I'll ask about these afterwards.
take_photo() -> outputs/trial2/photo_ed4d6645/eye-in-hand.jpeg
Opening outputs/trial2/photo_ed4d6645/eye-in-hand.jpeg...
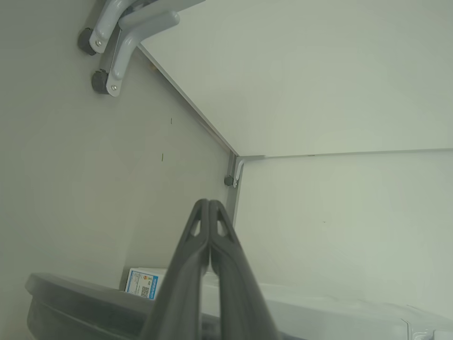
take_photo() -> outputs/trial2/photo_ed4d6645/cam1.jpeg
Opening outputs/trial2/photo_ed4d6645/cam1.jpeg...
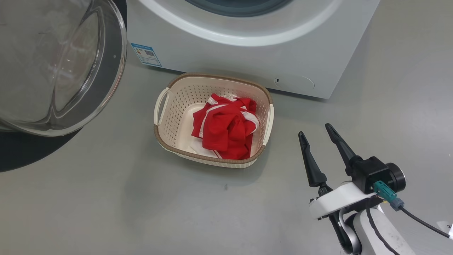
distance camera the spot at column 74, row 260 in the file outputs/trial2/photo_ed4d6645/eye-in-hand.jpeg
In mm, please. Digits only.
476
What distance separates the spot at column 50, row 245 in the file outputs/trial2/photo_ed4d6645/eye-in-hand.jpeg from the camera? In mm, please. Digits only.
431
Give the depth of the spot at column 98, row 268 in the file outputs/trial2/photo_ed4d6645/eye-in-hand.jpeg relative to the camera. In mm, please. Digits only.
522
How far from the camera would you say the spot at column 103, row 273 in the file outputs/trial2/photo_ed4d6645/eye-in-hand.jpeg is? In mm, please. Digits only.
533
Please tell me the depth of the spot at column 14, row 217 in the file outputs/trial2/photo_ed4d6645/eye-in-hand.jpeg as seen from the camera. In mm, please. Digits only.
378
